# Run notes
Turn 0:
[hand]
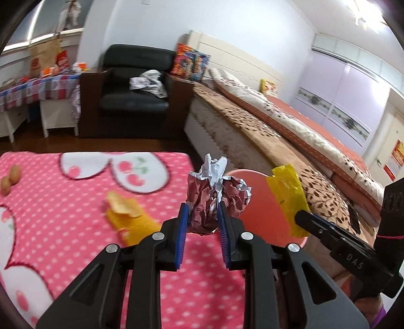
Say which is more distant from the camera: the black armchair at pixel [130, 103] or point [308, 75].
point [308, 75]
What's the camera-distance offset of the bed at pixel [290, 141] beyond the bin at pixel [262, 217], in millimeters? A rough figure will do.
362
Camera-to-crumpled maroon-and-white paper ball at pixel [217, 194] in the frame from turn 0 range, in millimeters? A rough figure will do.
136
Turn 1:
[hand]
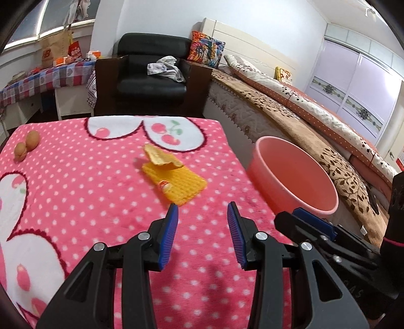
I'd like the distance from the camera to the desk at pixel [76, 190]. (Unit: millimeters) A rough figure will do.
150
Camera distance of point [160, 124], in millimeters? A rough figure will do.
293
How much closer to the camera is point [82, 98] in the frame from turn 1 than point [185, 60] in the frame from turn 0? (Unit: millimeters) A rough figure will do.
432
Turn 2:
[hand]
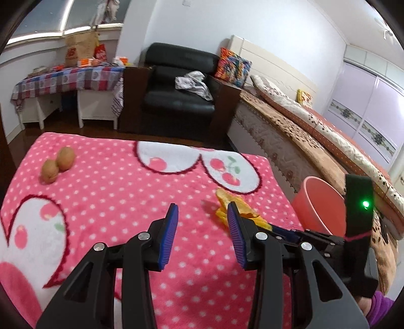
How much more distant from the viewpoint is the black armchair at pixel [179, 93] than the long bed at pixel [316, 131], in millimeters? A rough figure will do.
348
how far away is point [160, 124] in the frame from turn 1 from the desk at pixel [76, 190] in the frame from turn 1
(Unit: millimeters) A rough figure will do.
199
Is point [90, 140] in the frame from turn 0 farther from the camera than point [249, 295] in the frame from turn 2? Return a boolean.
True
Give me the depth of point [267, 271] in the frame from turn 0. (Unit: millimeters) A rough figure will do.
51
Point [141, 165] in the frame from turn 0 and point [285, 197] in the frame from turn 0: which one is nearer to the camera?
point [285, 197] in the frame from turn 0
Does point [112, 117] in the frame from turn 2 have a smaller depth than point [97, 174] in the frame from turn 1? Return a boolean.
False
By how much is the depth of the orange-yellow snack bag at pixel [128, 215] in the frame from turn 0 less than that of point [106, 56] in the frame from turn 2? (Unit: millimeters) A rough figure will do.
972
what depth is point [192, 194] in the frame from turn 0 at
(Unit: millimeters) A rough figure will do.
132
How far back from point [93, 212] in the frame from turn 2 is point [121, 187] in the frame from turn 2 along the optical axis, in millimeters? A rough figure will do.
44
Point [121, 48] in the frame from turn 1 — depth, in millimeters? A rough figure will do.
1034
